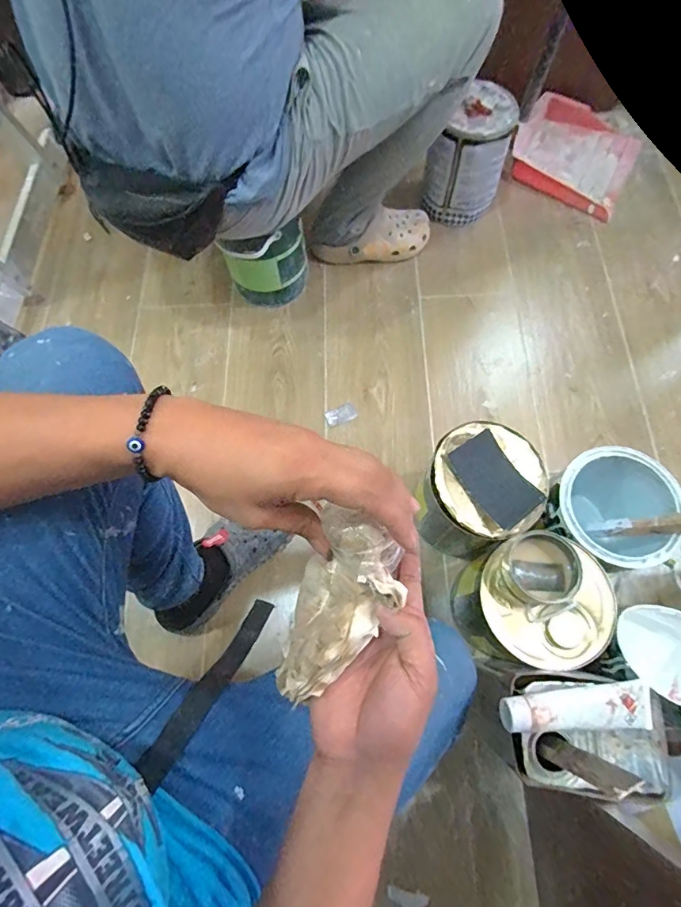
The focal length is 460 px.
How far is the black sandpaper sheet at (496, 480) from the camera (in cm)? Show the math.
Edges: (461, 445), (524, 519)
Actual span ≈ 13.1 cm
Span in pixels = √((524 − 461)² + (519 − 445)²) = 97 px
Depth = focal length × actual span / span in pixels = 460 × 13.1 / 97 = 62.1 cm
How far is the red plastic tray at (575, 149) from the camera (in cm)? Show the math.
Edges: (518, 128), (627, 180)
Actual span ≈ 28.7 cm
Span in pixels = √((627 − 518)² + (180 − 128)²) = 121 px
Depth = focal length × actual span / span in pixels = 460 × 28.7 / 121 = 109.1 cm
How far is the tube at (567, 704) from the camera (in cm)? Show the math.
Edges: (499, 710), (651, 705)
Actual span ≈ 16.3 cm
Span in pixels = √((651 − 499)² + (710 − 705)²) = 152 px
Depth = focal length × actual span / span in pixels = 460 × 16.3 / 152 = 49.3 cm
